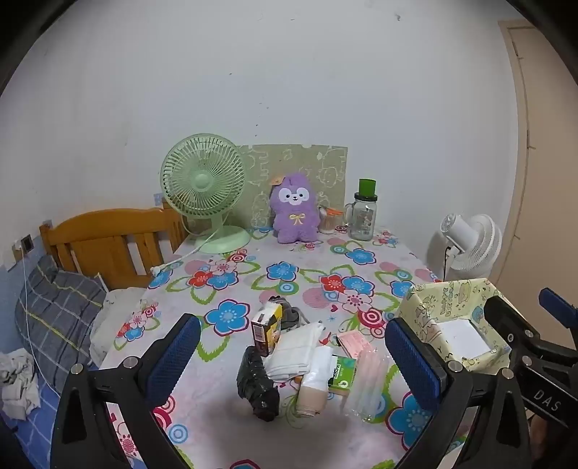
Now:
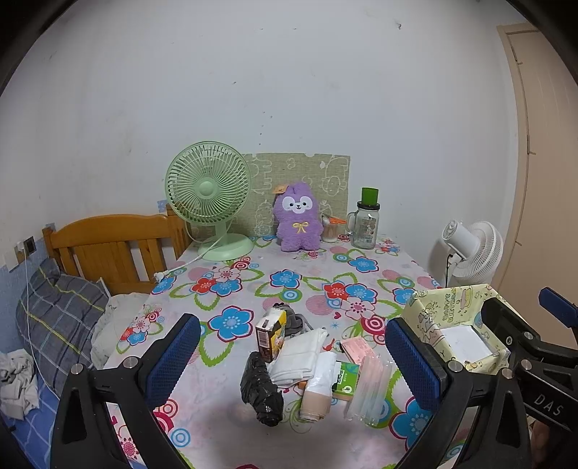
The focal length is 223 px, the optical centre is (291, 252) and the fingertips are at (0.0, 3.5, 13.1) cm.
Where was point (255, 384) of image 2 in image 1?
[251, 380]
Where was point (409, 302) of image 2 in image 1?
[406, 296]
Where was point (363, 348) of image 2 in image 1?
[361, 342]
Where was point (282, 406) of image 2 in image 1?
[278, 401]
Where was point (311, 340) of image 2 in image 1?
[307, 334]
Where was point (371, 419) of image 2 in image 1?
[368, 415]
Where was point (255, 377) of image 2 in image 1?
[251, 373]
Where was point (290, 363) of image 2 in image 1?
[287, 358]
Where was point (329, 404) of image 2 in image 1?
[326, 399]
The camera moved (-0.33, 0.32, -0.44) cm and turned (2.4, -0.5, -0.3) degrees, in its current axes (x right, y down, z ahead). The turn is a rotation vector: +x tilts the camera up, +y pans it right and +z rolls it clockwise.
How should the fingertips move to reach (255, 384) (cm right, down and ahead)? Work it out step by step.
Same point in image 1: (251, 380)
Lens distortion: too large to triangulate
Depth ≈ 22.4 cm
Right of the camera ≈ -4.2 cm
Down from the camera ≈ 15.4 cm
From the fingertips = (right, down, depth) − fingertips = (-4.2, 15.4, 22.4) − (0.0, 3.5, 13.1) = (-4.2, 11.9, 9.3) cm
Would closing now pinch that exact spot? no
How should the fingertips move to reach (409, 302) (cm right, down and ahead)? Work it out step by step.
Same point in image 1: (406, 296)
Lens distortion: too large to triangulate
Depth ≈ 29.6 cm
Right of the camera ≈ 17.7 cm
Down from the camera ≈ 7.6 cm
From the fingertips = (right, down, depth) − fingertips = (17.7, 7.6, 29.6) − (0.0, 3.5, 13.1) = (17.7, 4.1, 16.5) cm
Would closing now pinch that exact spot? no
